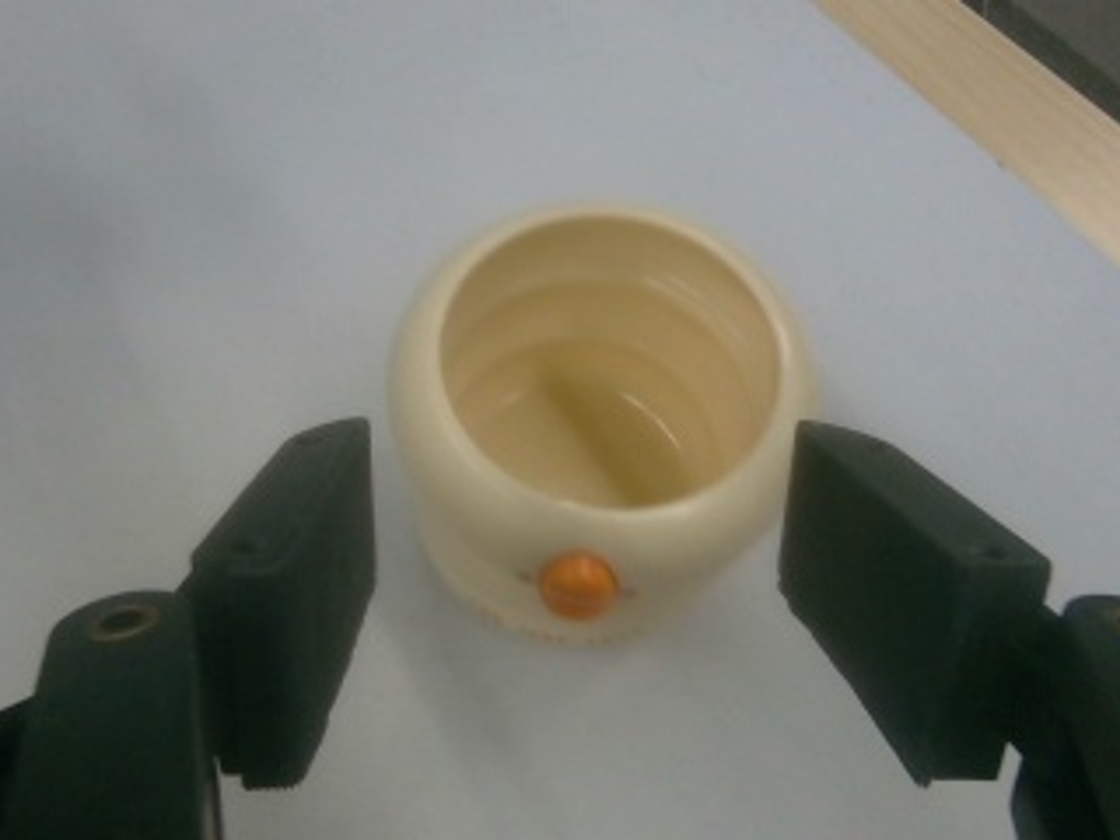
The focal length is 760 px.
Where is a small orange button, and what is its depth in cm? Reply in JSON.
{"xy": [575, 582], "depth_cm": 16.1}
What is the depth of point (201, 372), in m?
0.286
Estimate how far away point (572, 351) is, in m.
0.254
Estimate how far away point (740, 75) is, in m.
0.361
